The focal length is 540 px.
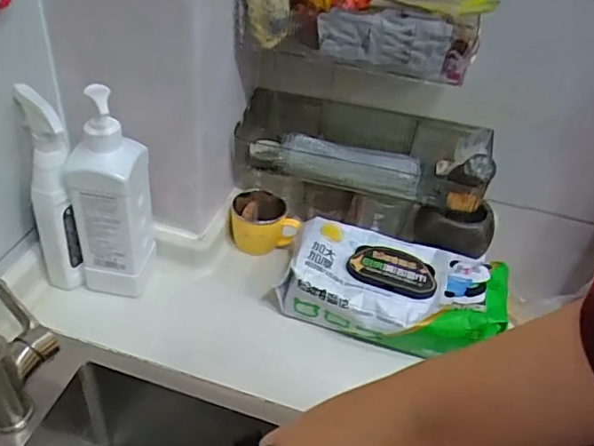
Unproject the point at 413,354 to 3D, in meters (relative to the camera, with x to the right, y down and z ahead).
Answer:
(0.146, 0.165, 0.692)

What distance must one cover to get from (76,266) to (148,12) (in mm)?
335

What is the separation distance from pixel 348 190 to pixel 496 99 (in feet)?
0.73

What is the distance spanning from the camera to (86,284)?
0.72m

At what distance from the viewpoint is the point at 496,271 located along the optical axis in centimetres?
66.5

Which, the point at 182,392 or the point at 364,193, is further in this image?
the point at 364,193

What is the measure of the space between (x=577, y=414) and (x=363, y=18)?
43.2cm

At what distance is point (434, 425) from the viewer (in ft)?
1.04

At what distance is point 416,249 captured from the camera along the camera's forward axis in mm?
736

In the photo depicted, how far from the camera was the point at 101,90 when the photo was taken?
1.843ft

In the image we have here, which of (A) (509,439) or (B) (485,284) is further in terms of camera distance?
(B) (485,284)

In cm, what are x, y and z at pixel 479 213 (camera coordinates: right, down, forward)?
(24.3, -1.3, 74.3)

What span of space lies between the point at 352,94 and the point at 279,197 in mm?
187

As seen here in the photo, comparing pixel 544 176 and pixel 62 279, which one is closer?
pixel 62 279

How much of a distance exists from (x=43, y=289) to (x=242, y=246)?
28.2 cm

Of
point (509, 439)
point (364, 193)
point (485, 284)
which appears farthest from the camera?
point (364, 193)

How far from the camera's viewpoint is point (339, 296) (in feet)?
2.18

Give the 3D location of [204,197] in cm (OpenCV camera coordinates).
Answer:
(-13.2, -3.6, 76.7)

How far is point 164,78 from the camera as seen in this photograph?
2.074 ft

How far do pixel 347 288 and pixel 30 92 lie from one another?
0.43m

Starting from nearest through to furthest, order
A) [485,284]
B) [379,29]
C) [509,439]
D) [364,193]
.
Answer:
[509,439] < [379,29] < [485,284] < [364,193]

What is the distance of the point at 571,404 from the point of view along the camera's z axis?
287mm

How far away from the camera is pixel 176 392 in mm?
630
